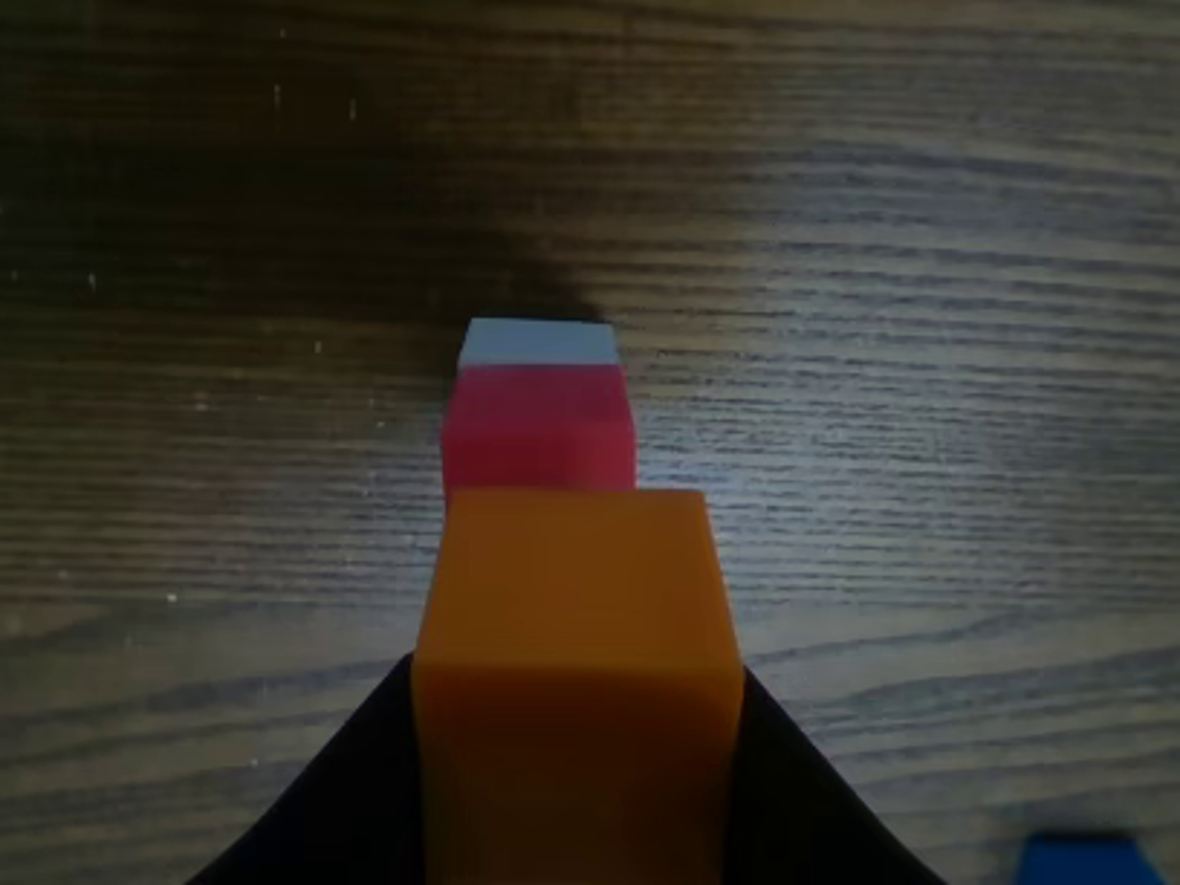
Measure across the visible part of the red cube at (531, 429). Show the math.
Actual size ~ 2.5 cm
Endpoints: (443, 429), (634, 429)
Size in the image = 634 - 443 = 191 px
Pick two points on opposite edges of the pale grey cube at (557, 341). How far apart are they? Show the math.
Actual size ~ 2.6 cm
Endpoints: (463, 345), (613, 339)
Size in the image = sqrt((613 - 463)**2 + (345 - 339)**2) = 150 px
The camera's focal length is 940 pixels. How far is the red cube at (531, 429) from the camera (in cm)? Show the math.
Distance from the camera = focal length * actual size / size in the image = 940 * 2.5 / 191 = 12.3 cm
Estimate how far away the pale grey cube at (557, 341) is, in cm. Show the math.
Distance from the camera = focal length * actual size / size in the image = 940 * 2.6 / 150 = 16.3 cm
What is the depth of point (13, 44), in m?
0.16
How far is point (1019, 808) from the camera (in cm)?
20.3
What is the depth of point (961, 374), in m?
0.18
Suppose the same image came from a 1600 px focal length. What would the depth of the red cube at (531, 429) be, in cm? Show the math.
Distance from the camera = focal length * actual size / size in the image = 1600 * 2.5 / 191 = 20.9 cm
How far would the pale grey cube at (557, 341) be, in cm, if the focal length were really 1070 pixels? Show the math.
Distance from the camera = focal length * actual size / size in the image = 1070 * 2.6 / 150 = 18.5 cm
